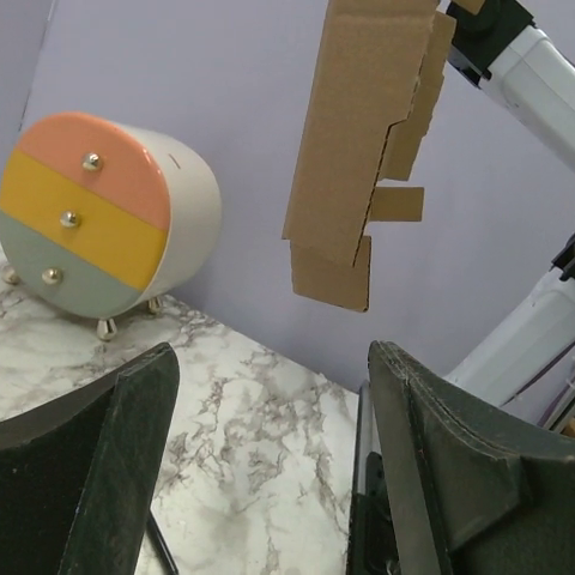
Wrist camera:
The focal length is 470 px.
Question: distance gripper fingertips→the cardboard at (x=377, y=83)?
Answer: 0.083 m.

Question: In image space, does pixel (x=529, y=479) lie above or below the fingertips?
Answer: Below.

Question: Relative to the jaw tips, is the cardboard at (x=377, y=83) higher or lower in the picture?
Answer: Higher.

